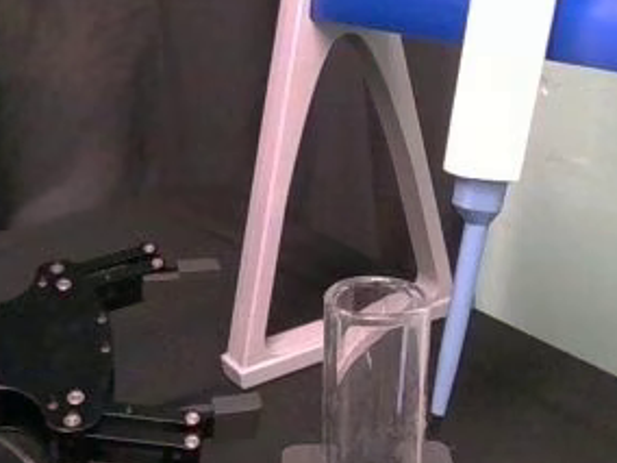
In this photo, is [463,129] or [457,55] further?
[457,55]

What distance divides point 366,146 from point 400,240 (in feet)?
0.342

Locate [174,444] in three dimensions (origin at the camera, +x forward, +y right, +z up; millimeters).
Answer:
(313, -49, -77)

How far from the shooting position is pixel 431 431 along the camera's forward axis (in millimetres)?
460

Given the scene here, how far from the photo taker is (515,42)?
0.975 feet

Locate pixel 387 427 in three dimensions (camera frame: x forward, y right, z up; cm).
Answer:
(14.1, 1.3, -3.2)

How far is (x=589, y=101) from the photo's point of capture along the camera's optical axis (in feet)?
2.660

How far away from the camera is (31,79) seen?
0.728 meters

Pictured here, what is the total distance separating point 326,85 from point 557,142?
0.238 metres

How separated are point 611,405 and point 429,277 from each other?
0.147m

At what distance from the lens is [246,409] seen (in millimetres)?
323

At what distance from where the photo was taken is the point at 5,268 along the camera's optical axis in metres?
0.670

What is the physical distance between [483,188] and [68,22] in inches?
20.37

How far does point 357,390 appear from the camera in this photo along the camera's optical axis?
13.9 centimetres

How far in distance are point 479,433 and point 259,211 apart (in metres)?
0.168

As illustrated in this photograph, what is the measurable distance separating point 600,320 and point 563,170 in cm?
16.2

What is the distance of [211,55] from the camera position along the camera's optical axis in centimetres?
79.7

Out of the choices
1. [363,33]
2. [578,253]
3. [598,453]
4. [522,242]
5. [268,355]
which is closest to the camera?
[598,453]

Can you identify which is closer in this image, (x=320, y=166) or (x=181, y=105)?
(x=181, y=105)

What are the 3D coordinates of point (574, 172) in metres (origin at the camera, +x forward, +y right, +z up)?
(0.853, 0.265, 0.059)

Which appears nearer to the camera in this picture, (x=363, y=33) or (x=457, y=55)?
(x=363, y=33)

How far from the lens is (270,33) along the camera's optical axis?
809mm

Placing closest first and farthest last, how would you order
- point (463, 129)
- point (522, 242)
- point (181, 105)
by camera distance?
point (463, 129) < point (181, 105) < point (522, 242)
